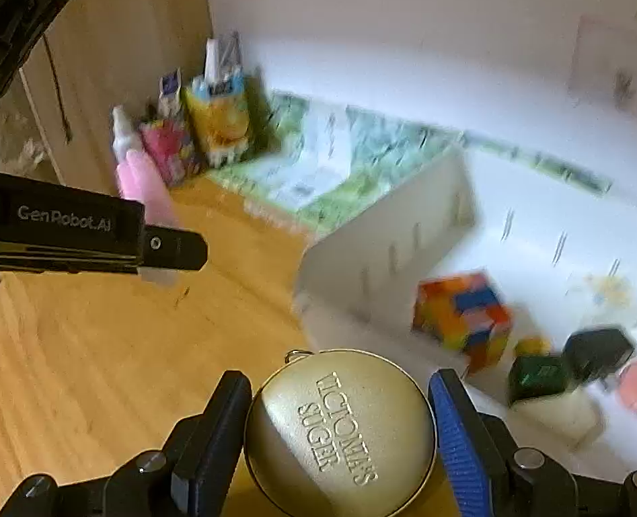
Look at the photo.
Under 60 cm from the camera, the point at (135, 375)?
yes
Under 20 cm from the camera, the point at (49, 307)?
no
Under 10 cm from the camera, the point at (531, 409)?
no
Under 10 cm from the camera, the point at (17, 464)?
no
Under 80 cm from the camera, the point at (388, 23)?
yes
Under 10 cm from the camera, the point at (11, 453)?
no
